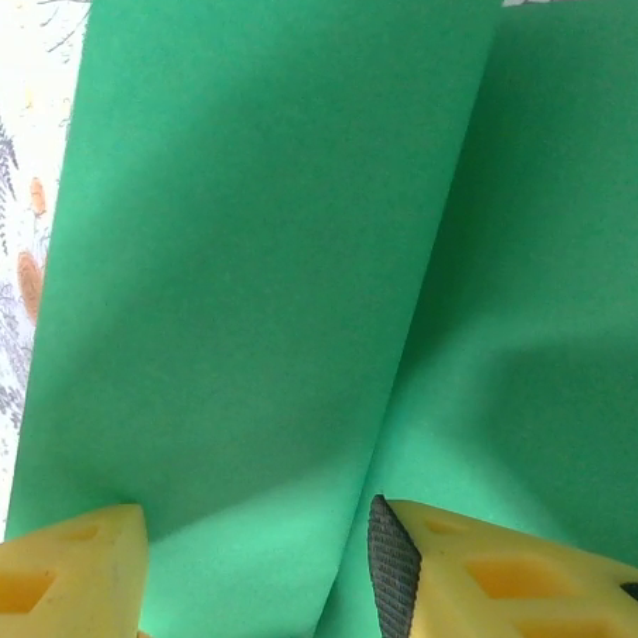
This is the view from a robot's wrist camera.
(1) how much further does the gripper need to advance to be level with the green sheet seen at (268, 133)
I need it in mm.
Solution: I'd say 6 mm.
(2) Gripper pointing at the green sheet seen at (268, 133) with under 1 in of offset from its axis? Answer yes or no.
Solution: No
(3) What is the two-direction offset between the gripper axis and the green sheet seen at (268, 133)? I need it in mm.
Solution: It's 1 mm right and 63 mm up.
